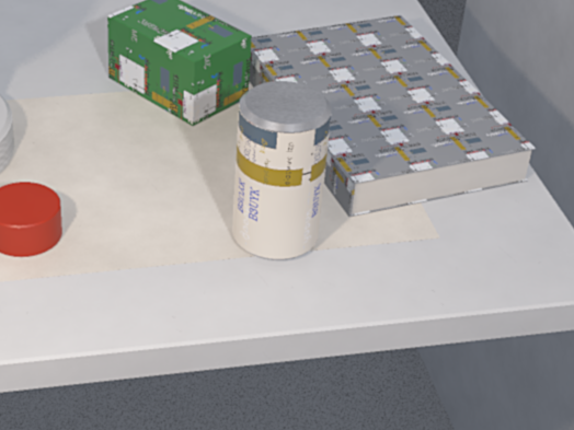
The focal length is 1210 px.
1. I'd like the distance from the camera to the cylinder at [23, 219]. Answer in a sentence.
The camera is 88.2 centimeters from the cylinder at [23, 219].
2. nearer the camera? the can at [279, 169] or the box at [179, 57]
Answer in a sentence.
The can is closer.
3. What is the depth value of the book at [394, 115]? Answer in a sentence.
That's 102.5 centimeters.
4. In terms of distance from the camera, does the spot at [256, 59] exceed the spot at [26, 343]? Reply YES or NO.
YES
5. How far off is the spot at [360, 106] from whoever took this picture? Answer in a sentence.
I'd estimate 103.2 centimeters.
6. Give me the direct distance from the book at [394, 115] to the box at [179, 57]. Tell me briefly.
Somewhere around 18.9 centimeters.
